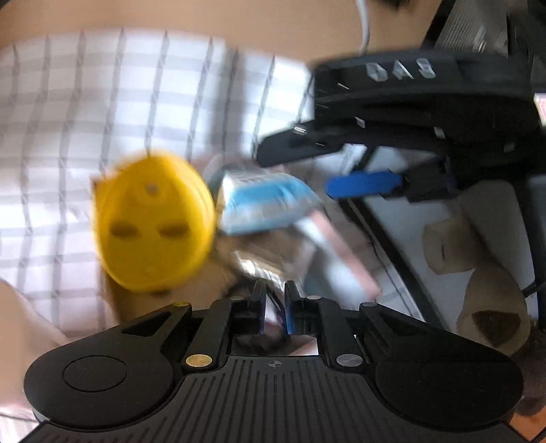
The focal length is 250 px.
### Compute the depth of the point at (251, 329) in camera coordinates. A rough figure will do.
4 in

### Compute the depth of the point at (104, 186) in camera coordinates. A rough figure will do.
5 in

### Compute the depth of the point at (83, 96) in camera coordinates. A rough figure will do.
7 in

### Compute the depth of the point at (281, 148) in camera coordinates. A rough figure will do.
5 in

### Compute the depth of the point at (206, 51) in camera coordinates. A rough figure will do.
8 in

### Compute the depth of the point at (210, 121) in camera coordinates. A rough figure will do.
10 in

